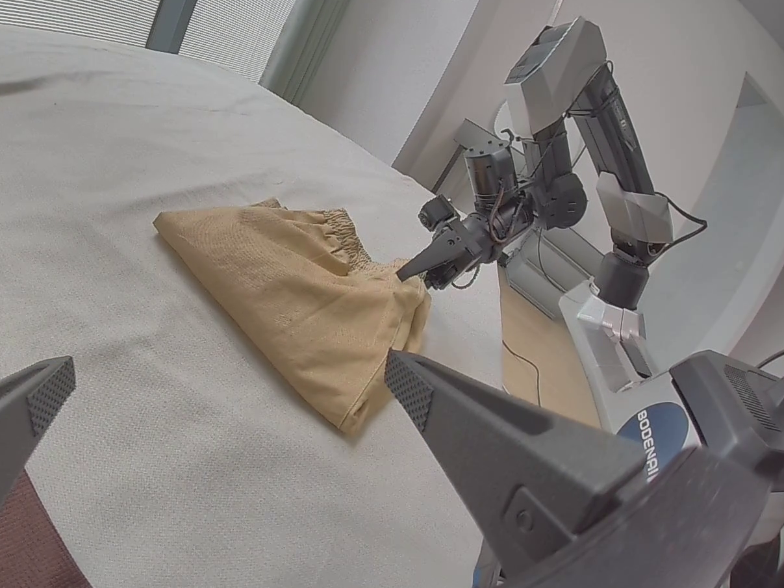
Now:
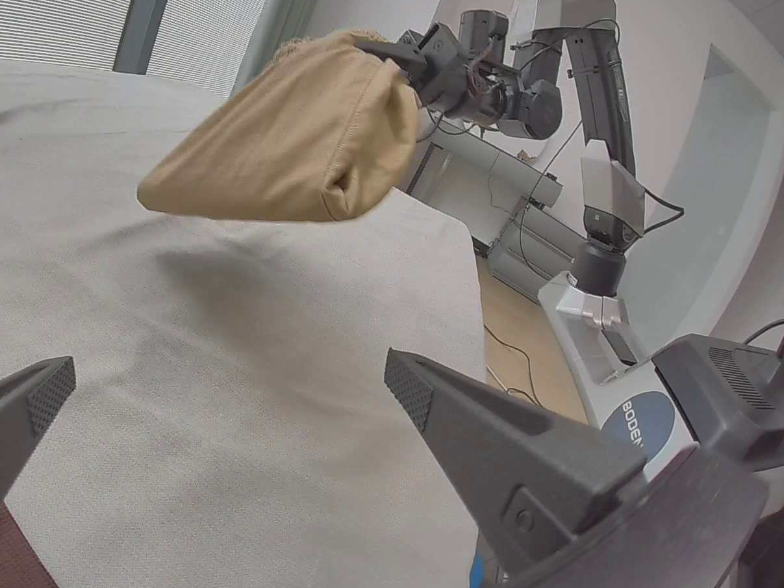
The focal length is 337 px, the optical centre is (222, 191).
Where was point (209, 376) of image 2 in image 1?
[233, 347]
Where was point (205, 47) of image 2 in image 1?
[238, 32]
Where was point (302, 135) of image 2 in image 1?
moved
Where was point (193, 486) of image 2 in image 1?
[212, 454]
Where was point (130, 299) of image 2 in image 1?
[158, 265]
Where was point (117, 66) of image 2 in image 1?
[150, 44]
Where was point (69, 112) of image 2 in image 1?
[102, 84]
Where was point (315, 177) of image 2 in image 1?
moved
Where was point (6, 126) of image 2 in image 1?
[41, 92]
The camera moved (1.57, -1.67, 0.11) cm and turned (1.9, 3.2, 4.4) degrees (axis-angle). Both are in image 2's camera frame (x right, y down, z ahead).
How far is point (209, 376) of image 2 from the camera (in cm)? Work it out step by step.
Same point in image 1: (233, 347)
Lens distortion: too large to triangulate
Depth ≈ 25.8 cm
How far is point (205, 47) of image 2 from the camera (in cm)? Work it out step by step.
Same point in image 1: (238, 32)
Lens distortion: too large to triangulate
Depth ≈ 173.2 cm
